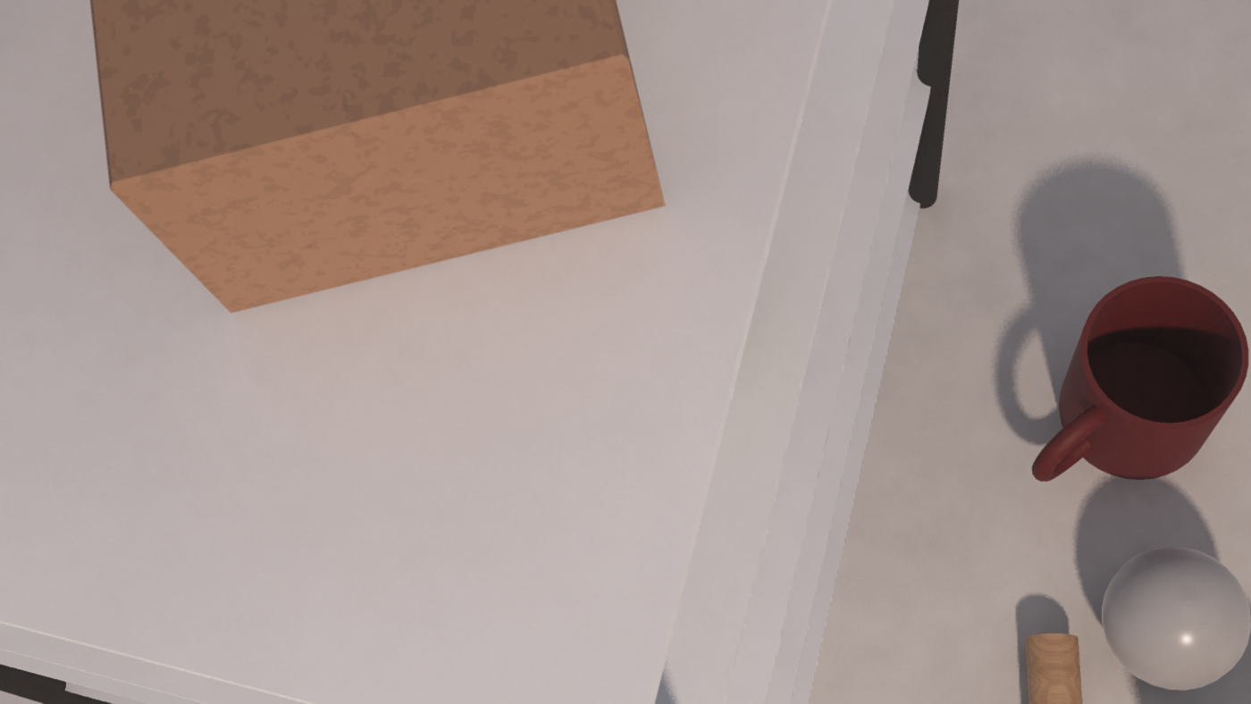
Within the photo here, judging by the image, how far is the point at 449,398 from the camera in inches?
13.16

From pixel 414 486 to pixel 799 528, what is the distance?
0.275m

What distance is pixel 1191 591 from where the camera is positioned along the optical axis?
75.2 cm

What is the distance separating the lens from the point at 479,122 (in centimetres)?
29.5

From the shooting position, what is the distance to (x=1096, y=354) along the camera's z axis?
2.820ft

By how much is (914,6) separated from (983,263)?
0.271 m

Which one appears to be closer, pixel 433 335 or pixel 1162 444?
pixel 433 335

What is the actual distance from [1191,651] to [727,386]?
1.642 feet

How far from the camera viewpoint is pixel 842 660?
2.715 ft

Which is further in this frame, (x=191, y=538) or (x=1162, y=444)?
(x=1162, y=444)

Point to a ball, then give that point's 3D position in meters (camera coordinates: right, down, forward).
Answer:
(1176, 618), at (0.249, 0.120, 0.750)

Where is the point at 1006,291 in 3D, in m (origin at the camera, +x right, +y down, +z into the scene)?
(0.202, -0.032, 0.882)

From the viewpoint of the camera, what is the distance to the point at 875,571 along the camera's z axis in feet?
2.757

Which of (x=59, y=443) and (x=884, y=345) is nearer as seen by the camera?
(x=59, y=443)

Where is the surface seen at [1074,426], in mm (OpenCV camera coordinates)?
(209, 35, 774)

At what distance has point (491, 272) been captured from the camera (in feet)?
1.123

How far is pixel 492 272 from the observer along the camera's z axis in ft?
1.124

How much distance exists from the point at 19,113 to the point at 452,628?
15.6cm
